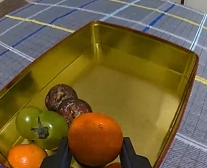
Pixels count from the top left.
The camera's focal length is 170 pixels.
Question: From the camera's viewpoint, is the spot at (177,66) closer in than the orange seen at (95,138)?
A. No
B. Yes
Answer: A.

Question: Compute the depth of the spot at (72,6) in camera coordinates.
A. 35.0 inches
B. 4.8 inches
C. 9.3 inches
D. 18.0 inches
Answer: D.

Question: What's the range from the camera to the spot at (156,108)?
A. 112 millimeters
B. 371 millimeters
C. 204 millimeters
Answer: C.

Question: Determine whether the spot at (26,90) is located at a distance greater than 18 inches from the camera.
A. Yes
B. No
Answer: B.

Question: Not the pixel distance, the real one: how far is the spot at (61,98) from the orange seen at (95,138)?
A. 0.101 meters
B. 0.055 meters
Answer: A.

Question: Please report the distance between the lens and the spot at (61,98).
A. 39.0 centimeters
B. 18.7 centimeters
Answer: B.

